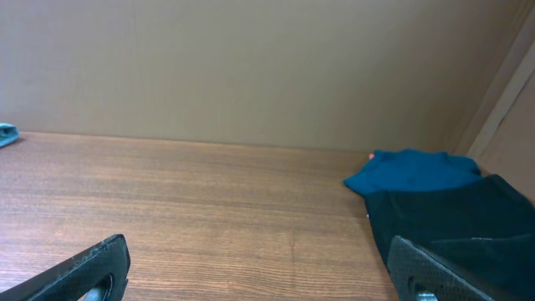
Input: Would turning the camera right reduce the error in centring the dark fabric @ [410, 170]?
Output: yes
Input: With col = 1 - int(2 * x / width), which index would the black garment @ [469, 221] get, column 0 or column 1?
Output: column 0
